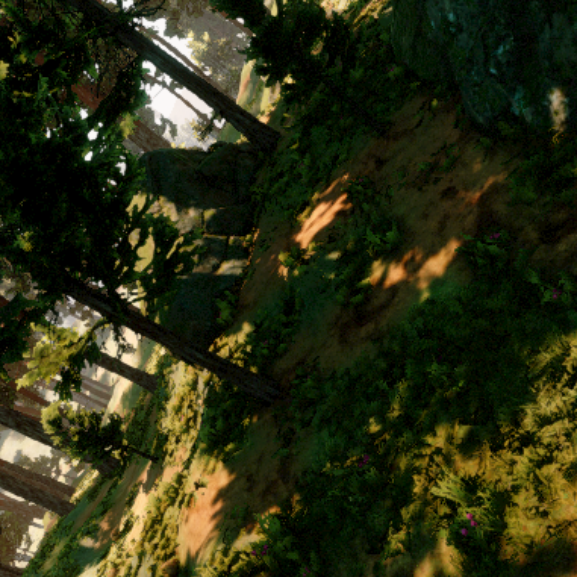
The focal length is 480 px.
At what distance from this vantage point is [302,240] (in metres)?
9.57

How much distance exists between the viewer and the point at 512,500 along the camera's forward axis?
3639 mm

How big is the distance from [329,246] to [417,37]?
417 centimetres

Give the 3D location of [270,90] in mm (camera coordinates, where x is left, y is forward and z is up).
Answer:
(872, 23803, 9344)

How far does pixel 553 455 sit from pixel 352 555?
7.44ft

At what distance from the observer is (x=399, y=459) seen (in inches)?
193

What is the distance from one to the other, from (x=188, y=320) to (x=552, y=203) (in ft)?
25.3

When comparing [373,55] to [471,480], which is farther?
[373,55]

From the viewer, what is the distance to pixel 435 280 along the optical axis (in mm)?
6184

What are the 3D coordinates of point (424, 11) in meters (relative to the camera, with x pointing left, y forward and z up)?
(-2.28, 8.51, 4.61)

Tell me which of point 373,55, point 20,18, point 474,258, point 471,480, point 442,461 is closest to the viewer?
point 471,480

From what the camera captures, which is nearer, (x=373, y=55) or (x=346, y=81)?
(x=346, y=81)

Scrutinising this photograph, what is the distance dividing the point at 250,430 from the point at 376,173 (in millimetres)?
4963

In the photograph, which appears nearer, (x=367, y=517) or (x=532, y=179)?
(x=367, y=517)

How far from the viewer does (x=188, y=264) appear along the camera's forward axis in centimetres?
801

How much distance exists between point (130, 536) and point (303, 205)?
10.3 metres

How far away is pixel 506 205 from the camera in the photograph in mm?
5638

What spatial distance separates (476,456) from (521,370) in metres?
0.87

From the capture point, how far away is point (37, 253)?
5.23 meters

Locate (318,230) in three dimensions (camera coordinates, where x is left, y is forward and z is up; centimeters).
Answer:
(-57, 925, 105)

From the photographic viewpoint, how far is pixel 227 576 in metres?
5.17

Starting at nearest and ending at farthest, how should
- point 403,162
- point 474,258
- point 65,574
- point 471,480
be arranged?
point 471,480 < point 474,258 < point 403,162 < point 65,574

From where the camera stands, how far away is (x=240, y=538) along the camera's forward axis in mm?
6121
